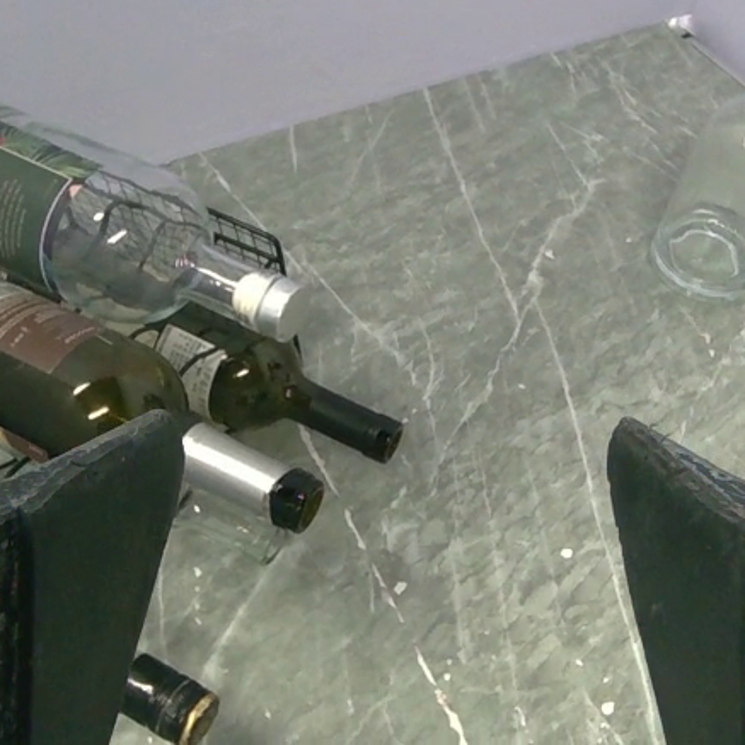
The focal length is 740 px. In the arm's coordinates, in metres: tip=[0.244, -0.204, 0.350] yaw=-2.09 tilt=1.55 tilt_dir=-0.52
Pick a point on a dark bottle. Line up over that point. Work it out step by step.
Dark bottle: pixel (16, 365)
Where the gripper would land: (362, 736)
Offset right in the image ≈ -0.173 m
Offset up in the image ≈ 0.123 m
Image right, in the arm's axes = (cos(yaw), sin(yaw)) = (cos(-2.09), sin(-2.09)) = (-0.496, -0.868)
Image up, in the arm's axes = (-sin(yaw), cos(yaw)) = (0.868, -0.496)
Move = offset right × image right + offset up × image up = -0.173 × (-0.496, -0.868) + 0.123 × (0.868, -0.496) = (0.193, 0.089) m
New position = tip + move = (0.244, -0.204) + (0.193, 0.089) = (0.437, -0.115) m
Distance to move = √(0.193² + 0.089²) = 0.213 m
Lined up before the move (within 0.02 m)? 0.213 ≥ 0.02, so no
